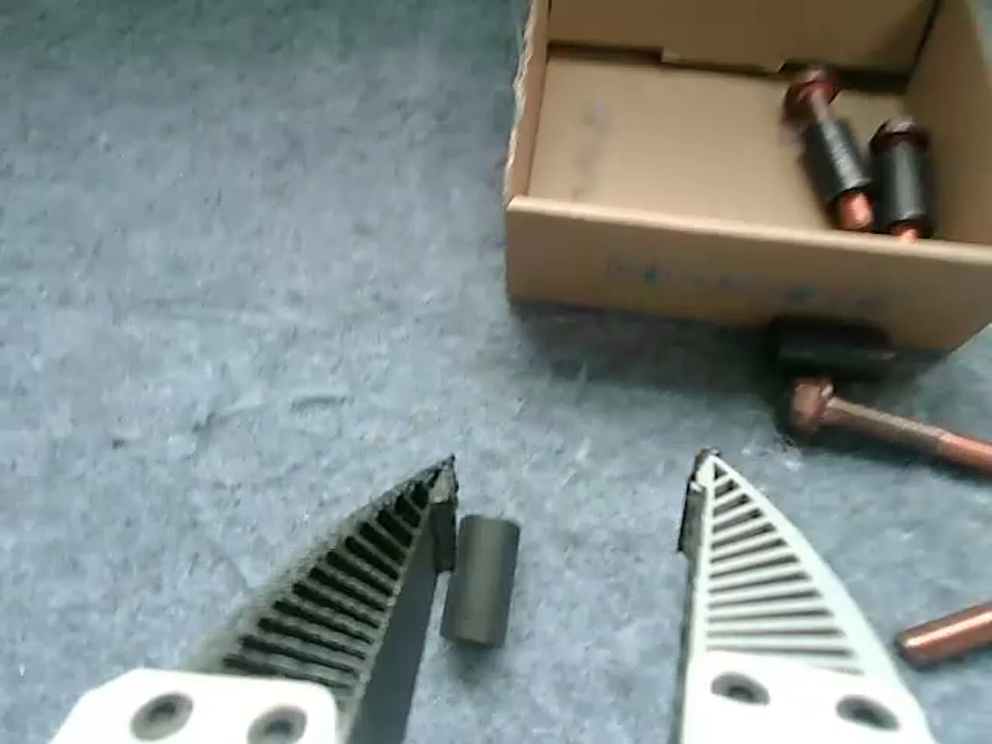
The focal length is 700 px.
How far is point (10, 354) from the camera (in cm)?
24.1
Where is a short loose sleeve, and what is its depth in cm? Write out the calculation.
Pixel: (482, 578)
Endpoints: (471, 646), (490, 518)
Size in pixels = sqrt((490 - 471)^2 + (646 - 518)^2) = 129 px
Physical size: about 3.3 cm
Depth = focal length * physical size / size in pixels = 700 * 3.3 / 129 = 17.9 cm
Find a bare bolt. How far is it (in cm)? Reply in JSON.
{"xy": [884, 427], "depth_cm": 21.0}
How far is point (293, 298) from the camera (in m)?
0.25
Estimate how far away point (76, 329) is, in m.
0.24
